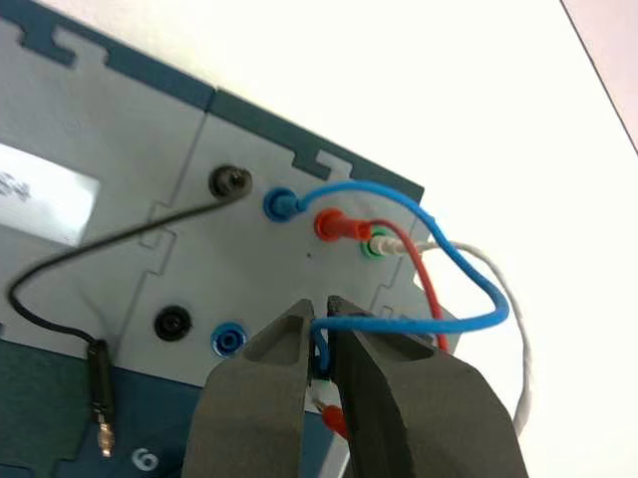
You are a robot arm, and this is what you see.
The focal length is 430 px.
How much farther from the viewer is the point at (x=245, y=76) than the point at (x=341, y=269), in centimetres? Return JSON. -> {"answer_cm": 2.9}
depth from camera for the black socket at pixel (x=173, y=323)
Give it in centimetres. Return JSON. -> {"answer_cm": 15.8}
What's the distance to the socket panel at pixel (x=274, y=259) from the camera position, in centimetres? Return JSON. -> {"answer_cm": 17.1}
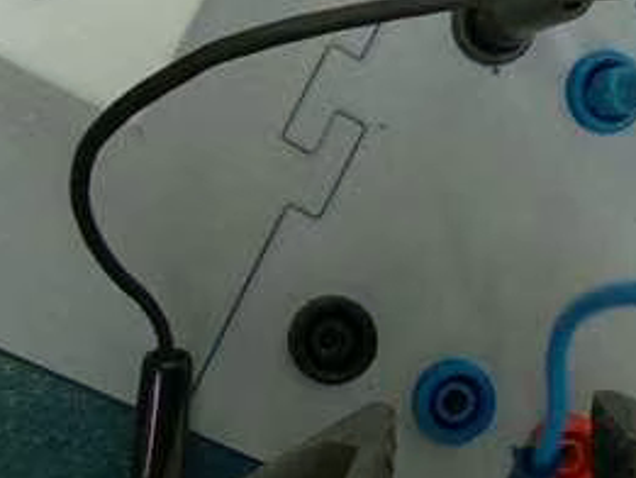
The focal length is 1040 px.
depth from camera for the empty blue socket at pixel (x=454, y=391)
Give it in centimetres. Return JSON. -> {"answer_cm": 16.9}
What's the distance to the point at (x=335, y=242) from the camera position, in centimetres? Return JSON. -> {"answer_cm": 16.4}
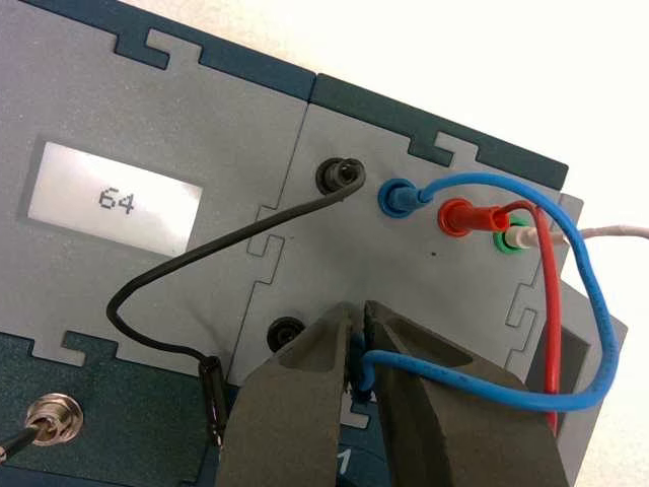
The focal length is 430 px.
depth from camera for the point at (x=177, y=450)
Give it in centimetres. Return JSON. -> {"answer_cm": 15.0}
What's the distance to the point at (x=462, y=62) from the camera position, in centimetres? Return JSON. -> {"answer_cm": 19.3}
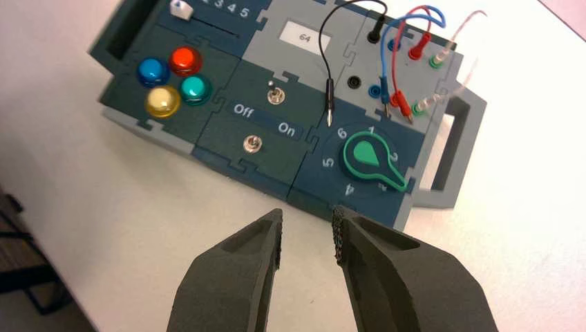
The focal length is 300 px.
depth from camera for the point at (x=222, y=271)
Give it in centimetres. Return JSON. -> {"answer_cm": 7.7}
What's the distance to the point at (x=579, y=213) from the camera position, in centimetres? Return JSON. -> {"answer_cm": 34.1}
